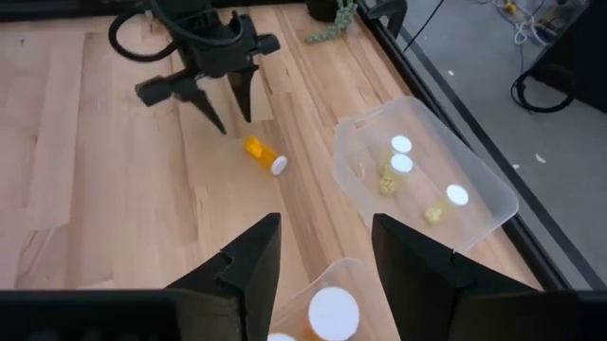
Right or left: which way to slide the gripper toward the white cap located at (334, 314)?
right
Is the small amber bottle located at (272, 161) left or right of the robot hand?
left
How far should the end effector advance along its axis to be level with the small amber bottle located at (272, 161)? [cm] Just the number.
29.7
What's the range from the camera to the white cap located at (334, 314)? [cm] Just the number.
26.6
